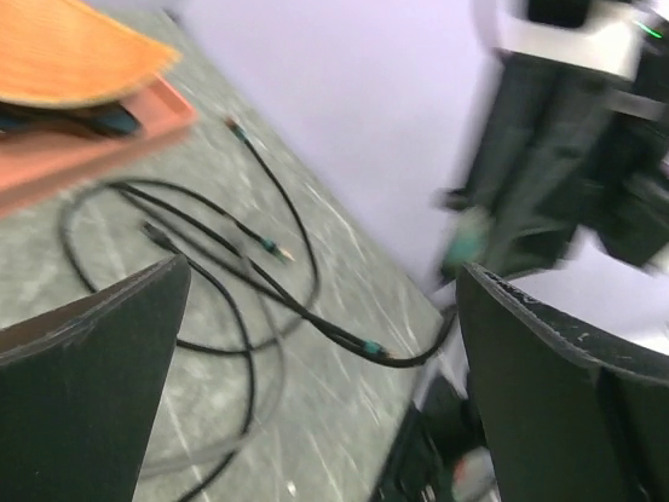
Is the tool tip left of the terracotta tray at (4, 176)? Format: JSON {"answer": false}
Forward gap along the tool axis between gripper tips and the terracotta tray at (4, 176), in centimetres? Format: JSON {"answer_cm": 20.0}
